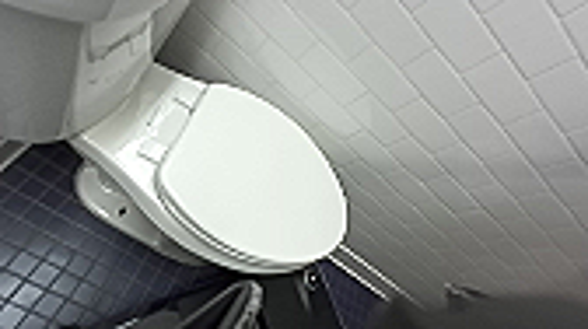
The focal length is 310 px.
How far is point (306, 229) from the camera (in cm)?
69.1
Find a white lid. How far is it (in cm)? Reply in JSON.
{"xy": [246, 183], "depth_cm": 63.9}
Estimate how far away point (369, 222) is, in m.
1.05
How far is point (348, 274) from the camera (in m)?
1.37
